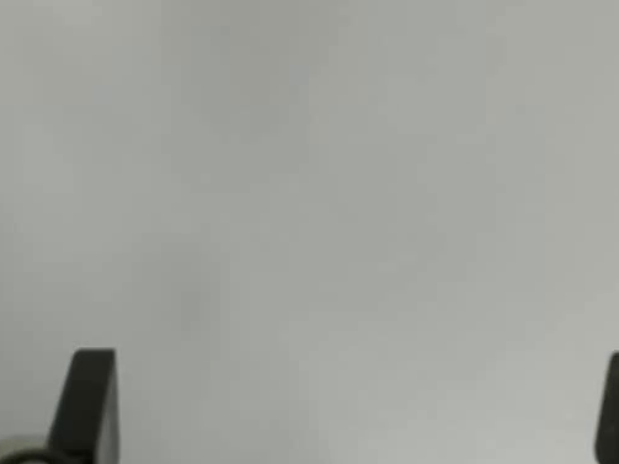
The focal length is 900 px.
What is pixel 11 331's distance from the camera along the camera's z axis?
268 mm

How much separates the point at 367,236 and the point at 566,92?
0.083 metres

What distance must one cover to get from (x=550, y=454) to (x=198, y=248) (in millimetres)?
150

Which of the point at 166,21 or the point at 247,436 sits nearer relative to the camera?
the point at 166,21

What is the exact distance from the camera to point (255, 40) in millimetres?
281

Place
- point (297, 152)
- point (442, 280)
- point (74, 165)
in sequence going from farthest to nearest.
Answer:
point (442, 280) > point (297, 152) > point (74, 165)

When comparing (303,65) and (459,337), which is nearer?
(303,65)

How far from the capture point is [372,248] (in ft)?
0.988

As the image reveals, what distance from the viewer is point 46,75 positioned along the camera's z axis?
262mm

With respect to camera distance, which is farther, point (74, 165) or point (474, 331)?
point (474, 331)

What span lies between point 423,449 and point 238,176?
0.381 ft

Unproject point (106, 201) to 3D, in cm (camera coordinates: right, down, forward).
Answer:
(-6.2, -1.0, 27.2)

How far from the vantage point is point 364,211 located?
0.981 ft

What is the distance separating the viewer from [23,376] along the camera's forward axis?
27.0 cm

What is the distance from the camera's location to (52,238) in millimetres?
268

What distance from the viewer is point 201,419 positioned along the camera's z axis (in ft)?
0.952

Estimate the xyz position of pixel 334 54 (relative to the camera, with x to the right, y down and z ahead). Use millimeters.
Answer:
(7, -55, 289)

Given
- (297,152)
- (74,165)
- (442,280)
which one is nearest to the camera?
(74,165)

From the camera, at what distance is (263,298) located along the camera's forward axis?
0.957 feet

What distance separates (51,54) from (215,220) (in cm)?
7.1

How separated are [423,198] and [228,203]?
0.217 ft

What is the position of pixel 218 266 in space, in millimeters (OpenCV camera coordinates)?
(-29, 11, 286)
